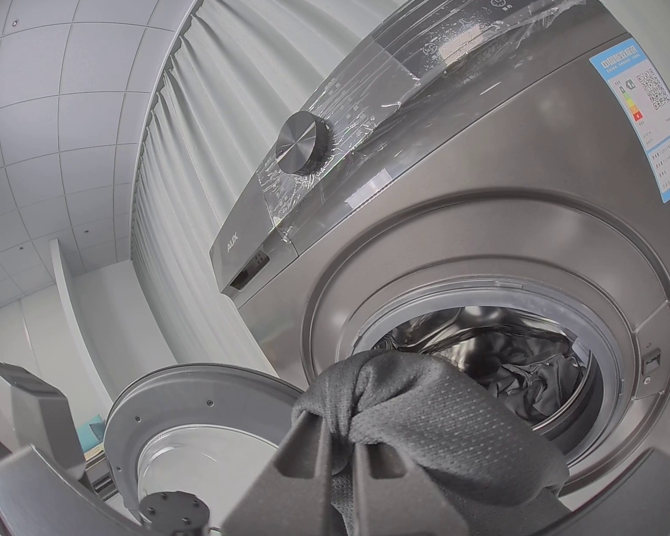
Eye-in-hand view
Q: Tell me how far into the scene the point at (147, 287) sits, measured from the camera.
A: 281.9 cm
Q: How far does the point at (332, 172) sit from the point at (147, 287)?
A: 392.0 cm
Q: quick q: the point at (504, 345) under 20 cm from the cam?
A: No
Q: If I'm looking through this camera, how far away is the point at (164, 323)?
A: 269.3 cm
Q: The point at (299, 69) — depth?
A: 70.9 cm
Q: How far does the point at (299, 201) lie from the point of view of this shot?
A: 21.2 cm
